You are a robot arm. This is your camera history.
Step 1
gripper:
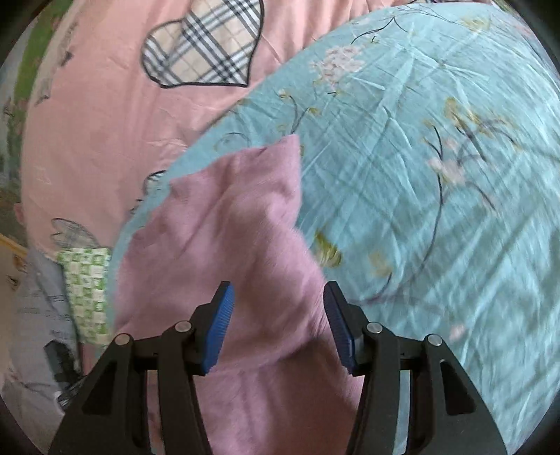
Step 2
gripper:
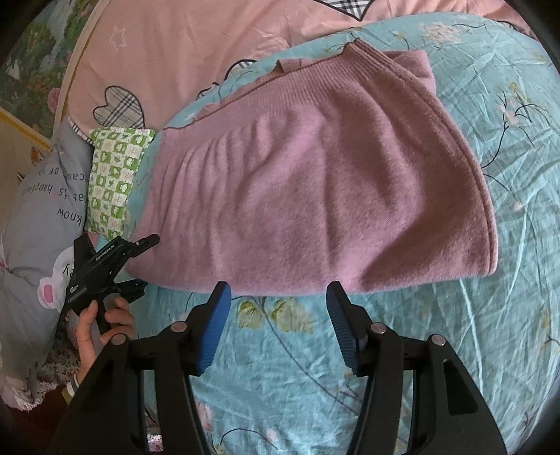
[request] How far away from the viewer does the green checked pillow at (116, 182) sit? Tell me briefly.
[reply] Looks like 47.1 cm.
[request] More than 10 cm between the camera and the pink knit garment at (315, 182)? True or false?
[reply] true
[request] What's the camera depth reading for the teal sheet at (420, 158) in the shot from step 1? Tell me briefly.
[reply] Estimated at 12.9 cm.
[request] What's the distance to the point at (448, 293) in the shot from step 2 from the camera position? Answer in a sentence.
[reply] The depth is 12.1 cm.
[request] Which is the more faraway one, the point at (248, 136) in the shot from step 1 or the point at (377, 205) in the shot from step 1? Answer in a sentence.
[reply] The point at (248, 136) in the shot from step 1 is further.
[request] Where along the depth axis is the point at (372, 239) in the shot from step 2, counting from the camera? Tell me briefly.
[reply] 15.0 cm, roughly.
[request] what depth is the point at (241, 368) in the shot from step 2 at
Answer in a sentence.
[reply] I'd say 19.1 cm.
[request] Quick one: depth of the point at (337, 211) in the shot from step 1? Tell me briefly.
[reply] 16.6 cm from the camera.
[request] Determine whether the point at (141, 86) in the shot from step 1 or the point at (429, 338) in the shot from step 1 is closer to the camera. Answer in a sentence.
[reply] The point at (429, 338) in the shot from step 1 is nearer the lens.
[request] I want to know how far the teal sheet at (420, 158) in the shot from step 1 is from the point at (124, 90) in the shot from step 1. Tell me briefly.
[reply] Around 36.2 cm.
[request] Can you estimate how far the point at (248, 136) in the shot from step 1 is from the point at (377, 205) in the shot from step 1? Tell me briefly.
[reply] Approximately 17.1 cm.
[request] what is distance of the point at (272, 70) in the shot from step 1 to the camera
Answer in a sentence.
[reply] It's 25.0 cm away.
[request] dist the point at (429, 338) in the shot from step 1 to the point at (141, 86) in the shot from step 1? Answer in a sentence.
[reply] That's roughly 38.1 cm.
